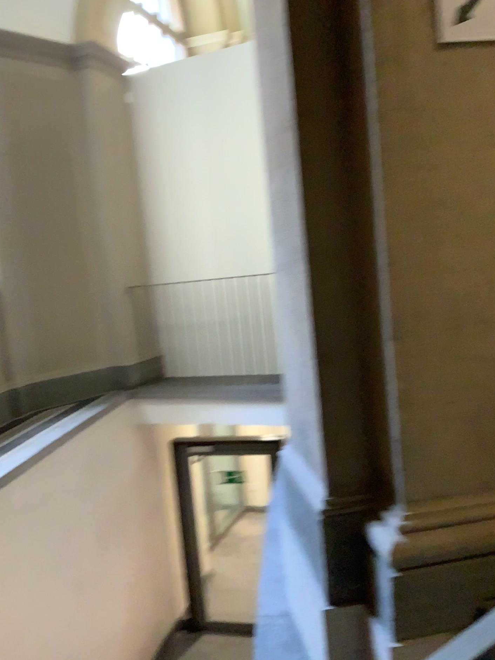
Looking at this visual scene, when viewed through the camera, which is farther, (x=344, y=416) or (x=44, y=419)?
(x=44, y=419)

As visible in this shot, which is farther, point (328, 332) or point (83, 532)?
point (83, 532)

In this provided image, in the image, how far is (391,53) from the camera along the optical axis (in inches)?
61.8

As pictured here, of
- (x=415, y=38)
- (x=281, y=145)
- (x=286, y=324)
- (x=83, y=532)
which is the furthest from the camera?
(x=83, y=532)

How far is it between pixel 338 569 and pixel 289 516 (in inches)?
13.0

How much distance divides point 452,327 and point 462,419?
0.28m

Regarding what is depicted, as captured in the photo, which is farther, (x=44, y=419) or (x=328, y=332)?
(x=44, y=419)

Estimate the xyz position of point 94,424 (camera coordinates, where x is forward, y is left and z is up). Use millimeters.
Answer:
(4594, 1248, -772)

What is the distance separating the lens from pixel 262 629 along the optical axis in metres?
2.42

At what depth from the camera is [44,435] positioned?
4.00 m

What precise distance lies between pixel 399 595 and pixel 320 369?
69 centimetres

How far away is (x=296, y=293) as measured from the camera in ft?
6.15

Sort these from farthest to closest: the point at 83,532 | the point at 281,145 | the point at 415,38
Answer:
the point at 83,532
the point at 281,145
the point at 415,38

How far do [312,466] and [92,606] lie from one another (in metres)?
3.46

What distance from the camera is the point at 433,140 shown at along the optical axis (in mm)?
1612

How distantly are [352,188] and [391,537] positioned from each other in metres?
1.06

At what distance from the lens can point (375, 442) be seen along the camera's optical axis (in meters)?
1.80

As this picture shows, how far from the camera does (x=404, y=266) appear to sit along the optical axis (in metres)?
1.63

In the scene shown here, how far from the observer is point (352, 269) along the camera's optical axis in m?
1.79

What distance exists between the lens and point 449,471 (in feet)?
5.61

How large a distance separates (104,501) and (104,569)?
58 centimetres

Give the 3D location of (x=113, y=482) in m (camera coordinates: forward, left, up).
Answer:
(4.94, 1.18, -1.34)

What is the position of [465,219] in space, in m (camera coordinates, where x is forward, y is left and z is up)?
(1.65, -0.64, 0.32)
